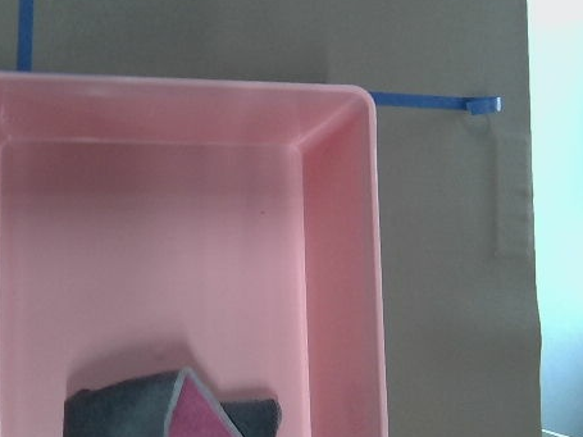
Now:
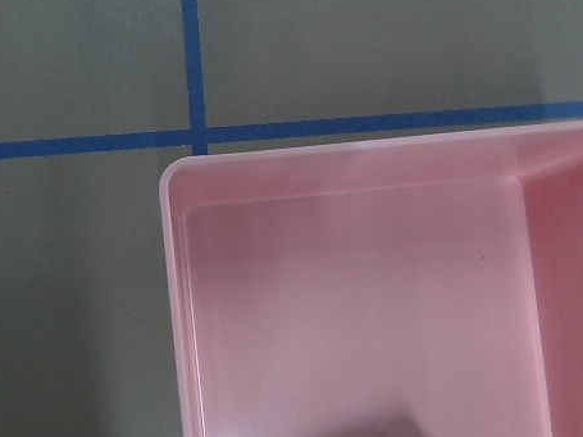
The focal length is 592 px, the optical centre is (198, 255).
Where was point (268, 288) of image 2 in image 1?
[71, 220]
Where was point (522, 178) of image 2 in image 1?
[301, 148]
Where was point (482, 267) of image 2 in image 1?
[262, 221]
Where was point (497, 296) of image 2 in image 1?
[272, 247]
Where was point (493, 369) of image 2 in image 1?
[263, 310]
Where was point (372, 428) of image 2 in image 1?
[152, 352]
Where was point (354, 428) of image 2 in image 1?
[136, 350]
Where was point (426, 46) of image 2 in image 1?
[232, 27]
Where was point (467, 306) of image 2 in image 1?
[245, 253]
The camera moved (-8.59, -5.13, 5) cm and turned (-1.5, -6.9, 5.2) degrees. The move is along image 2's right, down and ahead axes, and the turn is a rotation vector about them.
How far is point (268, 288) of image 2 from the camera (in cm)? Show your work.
Match in image 1: (71, 220)
Lens distortion: small
Corrected for the turn = (71, 220) rotated by (1.5, 6.9, -5.2) degrees = (141, 213)
Shift in x = 141 - 268 = -127 px
Pixels from centre = 141 - 198 = -57 px
Depth = (focal length * move right - pixels from centre * move ahead) / shift = (592 * (-8.59) - (-57) * 5) / (-127) = (-5085.28 - (-285)) / (-127) = -4800.28 / (-127) = 37.8 cm
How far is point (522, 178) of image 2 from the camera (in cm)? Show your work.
Match in image 1: (301, 148)
Lens distortion: small
Corrected for the turn = (301, 148) rotated by (1.5, 6.9, -5.2) degrees = (366, 116)
Shift in x = 366 - 522 = -156 px
Pixels from centre = 366 - 198 = 168 px
Depth = (focal length * move right - pixels from centre * move ahead) / shift = (592 * (-8.59) - 168 * 5) / (-156) = (-5085.28 - 840) / (-156) = -5925.28 / (-156) = 38.0 cm
